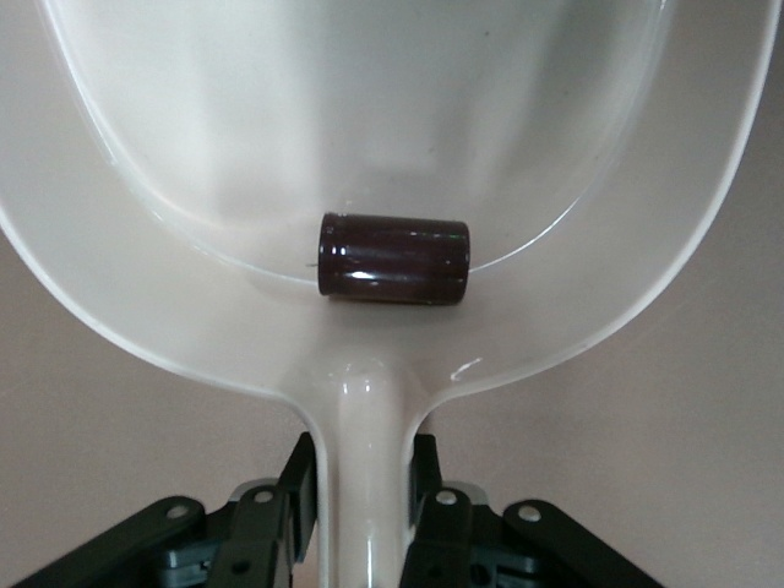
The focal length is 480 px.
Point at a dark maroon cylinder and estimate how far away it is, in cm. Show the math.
Position in the image: (395, 257)
Edges: (318, 255), (470, 265)
Apparent size = √((470 - 318)² + (265 - 255)²) = 152 px
True size ≈ 5.1 cm
Depth = focal length × true size / apparent size = 480 × 5.1 / 152 = 16.1 cm
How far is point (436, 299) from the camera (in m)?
0.17
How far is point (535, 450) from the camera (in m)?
0.22
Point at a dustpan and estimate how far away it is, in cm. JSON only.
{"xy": [147, 282], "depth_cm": 15.6}
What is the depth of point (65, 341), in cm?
19.9
